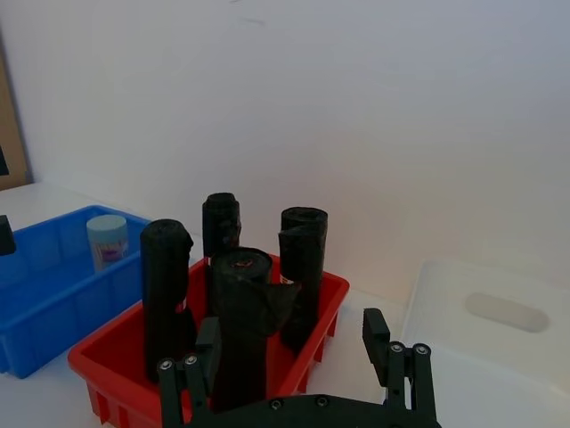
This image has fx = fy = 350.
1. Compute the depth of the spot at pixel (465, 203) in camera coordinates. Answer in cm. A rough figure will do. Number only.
42
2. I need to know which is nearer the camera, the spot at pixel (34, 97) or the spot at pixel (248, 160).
spot at pixel (248, 160)
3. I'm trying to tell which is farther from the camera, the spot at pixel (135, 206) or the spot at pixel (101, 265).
spot at pixel (135, 206)
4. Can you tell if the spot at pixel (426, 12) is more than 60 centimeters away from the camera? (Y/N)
N
